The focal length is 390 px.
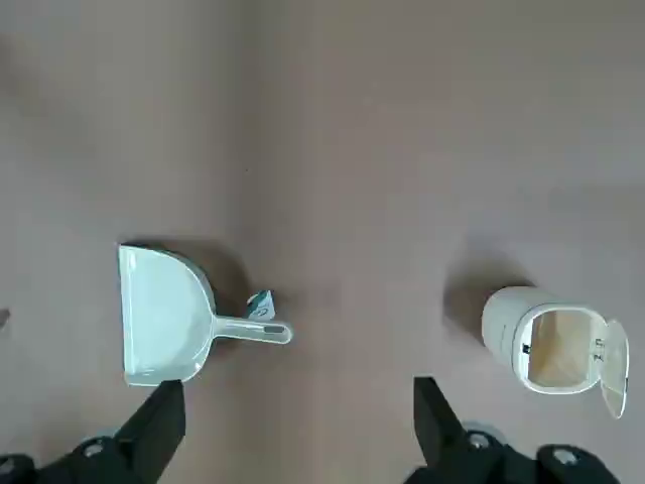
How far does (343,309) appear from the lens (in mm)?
657

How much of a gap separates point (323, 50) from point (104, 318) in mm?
562

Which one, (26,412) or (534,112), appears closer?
(534,112)

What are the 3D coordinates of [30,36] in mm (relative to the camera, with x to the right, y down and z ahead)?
(-443, -313, 587)

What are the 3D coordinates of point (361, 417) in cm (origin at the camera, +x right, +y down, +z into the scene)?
(6.6, 30.7, 68.5)

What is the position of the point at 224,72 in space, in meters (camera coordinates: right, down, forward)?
(-0.154, -0.266, 0.601)

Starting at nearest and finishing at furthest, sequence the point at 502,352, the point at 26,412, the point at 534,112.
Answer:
the point at 502,352, the point at 534,112, the point at 26,412

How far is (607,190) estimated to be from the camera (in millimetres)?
640

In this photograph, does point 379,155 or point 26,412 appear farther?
point 26,412

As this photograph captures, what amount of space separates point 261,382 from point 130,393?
8.96 inches

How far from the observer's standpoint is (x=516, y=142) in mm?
626

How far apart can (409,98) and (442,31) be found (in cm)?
11.2

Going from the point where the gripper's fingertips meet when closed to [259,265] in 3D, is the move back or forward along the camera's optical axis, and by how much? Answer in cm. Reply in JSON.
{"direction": "forward", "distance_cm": 48.9}

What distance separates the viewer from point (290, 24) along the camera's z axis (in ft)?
1.949

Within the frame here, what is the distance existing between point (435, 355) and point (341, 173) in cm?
35.0

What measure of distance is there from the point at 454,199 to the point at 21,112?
69.5cm

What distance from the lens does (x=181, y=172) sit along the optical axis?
0.621 meters

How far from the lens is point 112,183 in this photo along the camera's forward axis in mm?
620

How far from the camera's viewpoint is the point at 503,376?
680mm

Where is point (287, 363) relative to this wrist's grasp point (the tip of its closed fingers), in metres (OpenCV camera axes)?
(-0.053, 0.151, 0.513)

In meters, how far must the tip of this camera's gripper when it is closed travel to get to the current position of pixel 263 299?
0.489

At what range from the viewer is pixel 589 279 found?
66.0 cm

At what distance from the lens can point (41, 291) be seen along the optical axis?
64.1 cm

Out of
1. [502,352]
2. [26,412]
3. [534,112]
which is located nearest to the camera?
[502,352]

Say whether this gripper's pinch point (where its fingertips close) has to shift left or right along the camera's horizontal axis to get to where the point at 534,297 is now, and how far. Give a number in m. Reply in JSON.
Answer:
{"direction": "right", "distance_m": 0.320}

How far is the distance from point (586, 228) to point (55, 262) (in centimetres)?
88.0

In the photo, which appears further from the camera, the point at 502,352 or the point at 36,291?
the point at 36,291
